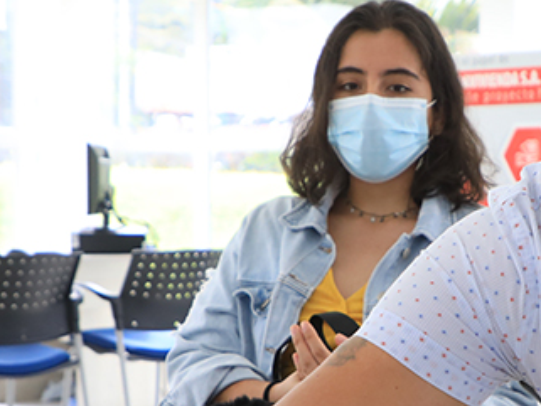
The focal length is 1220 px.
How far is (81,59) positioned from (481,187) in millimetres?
6587

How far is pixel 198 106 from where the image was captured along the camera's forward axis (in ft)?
26.6

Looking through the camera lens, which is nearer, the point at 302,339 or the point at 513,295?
the point at 513,295

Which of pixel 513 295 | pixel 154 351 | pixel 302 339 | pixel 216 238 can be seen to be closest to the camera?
pixel 513 295

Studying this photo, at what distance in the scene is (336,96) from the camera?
7.91 feet

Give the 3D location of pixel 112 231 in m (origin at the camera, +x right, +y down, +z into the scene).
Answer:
(-0.73, 0.14, 5.85)

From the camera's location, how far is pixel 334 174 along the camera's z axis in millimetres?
2364

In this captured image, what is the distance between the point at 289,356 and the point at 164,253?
2.81m

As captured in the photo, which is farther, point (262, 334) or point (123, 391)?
point (123, 391)

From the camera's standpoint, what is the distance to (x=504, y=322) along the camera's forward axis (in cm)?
111

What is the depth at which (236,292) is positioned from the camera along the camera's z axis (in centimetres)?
222

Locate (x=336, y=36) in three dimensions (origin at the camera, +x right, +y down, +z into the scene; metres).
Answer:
(0.13, -0.33, 2.45)

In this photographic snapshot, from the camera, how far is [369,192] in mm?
2378

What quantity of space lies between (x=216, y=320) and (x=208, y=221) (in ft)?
19.2

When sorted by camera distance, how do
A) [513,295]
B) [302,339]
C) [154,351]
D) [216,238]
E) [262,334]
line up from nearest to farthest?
[513,295], [302,339], [262,334], [154,351], [216,238]

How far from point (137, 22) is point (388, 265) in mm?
6646

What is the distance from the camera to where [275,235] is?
224cm

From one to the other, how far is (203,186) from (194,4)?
1179 millimetres

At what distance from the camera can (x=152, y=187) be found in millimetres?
8334

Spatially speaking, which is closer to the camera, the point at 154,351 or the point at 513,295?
the point at 513,295

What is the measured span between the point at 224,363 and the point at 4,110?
6.72 m

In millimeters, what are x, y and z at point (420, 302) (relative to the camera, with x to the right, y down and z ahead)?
(137, 90, 1103)

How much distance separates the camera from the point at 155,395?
19.1ft
